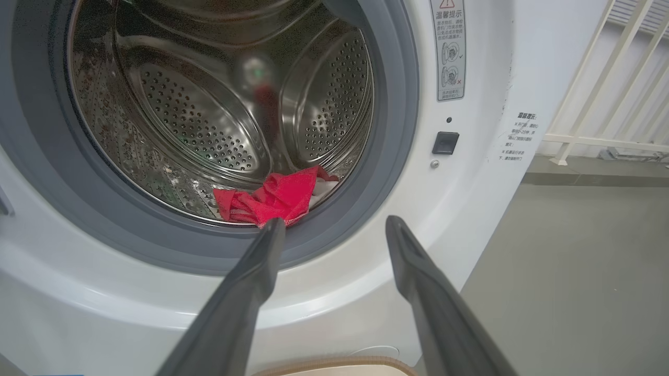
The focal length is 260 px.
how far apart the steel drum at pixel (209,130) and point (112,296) 39.3 cm
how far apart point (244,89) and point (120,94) 23.0 cm
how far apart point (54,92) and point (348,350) 47.3 cm
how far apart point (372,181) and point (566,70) 19.4 cm
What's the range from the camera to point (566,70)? 21.5 cm
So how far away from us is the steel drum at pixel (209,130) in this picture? 57.4 cm
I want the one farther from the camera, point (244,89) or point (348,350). point (244,89)
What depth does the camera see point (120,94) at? 47.9 cm
